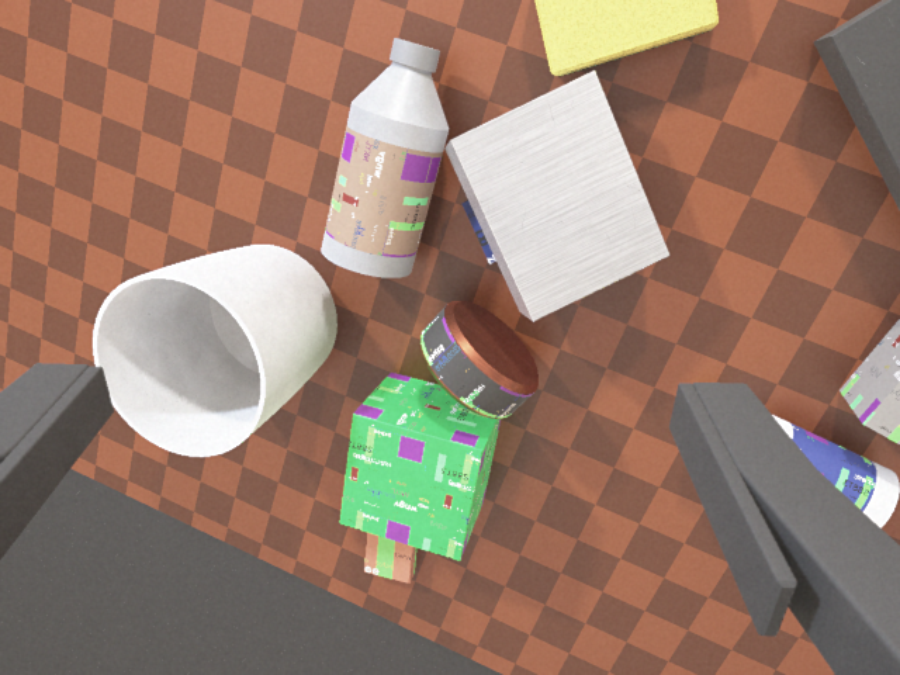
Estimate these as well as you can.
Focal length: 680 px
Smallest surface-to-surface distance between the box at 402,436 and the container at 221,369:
2 inches
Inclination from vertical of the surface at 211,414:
2°
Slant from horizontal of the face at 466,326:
89°
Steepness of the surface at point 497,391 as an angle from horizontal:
28°
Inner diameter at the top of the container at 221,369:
5 inches
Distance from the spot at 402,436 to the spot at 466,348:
3 inches
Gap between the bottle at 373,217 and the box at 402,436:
4 inches
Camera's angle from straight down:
24°
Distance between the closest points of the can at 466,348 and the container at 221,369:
3 inches
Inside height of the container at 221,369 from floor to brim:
5 inches
